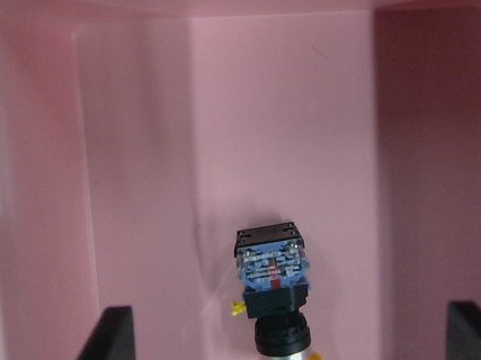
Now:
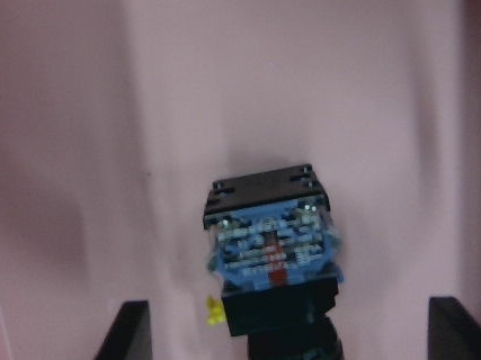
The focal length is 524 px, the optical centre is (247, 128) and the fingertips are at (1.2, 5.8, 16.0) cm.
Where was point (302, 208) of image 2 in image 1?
[289, 245]
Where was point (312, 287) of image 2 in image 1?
[294, 290]
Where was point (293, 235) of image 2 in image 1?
[284, 260]
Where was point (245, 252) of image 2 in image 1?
[258, 269]
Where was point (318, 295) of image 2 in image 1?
[297, 295]
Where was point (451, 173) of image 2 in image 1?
[373, 229]
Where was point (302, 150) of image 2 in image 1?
[288, 214]
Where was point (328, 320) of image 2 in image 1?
[301, 314]
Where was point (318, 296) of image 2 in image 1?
[297, 295]
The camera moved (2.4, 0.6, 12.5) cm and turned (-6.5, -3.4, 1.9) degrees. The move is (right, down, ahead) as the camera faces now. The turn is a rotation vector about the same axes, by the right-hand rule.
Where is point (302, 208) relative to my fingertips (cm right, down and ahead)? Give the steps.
In image 1: (289, 245)
Lens distortion: small
Corrected for the turn = (289, 245) rotated by (6.5, 3.4, -1.9) degrees = (322, 182)
Shift in y = 182 - 208 = -26 px
Pixels from centre = 182 - 128 = 54 px
Depth = (focal length * move down - pixels from centre * move ahead) / shift = (524 * 0.6 - 54 * 12.5) / (-26) = (314.4 - 675) / (-26) = -360.6 / (-26) = 13.9 cm
Right of the camera = (x - centre x) * depth / focal length = (302 - 247) * 13.9 / 524 = 1.5 cm
Down from the camera = (y - centre y) * depth / focal length = (208 - 128) * 13.9 / 524 = 2.1 cm
Offset = (right, down, depth) - fingertips = (1.5, 2.1, 13.9) - (1.2, 5.8, 16.0) = (0.3, -3.7, -2.1) cm
Between the fingers? no
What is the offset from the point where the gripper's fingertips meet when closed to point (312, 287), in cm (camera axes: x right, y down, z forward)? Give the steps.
In image 1: (294, 290)
Lens distortion: small
Corrected for the turn = (294, 290) rotated by (6.5, 3.4, -1.9) degrees = (328, 226)
Shift in y = 226 - 287 = -61 px
Pixels from centre = 226 - 128 = 98 px
Depth = (focal length * move down - pixels from centre * move ahead) / shift = (524 * 0.6 - 98 * 12.5) / (-61) = (314.4 - 1225) / (-61) = -910.6 / (-61) = 14.9 cm
Right of the camera = (x - centre x) * depth / focal length = (312 - 247) * 14.9 / 524 = 1.8 cm
Down from the camera = (y - centre y) * depth / focal length = (287 - 128) * 14.9 / 524 = 4.5 cm
Offset = (right, down, depth) - fingertips = (1.8, 4.5, 14.9) - (1.2, 5.8, 16.0) = (0.6, -1.3, -1.1) cm
Between the fingers? maybe
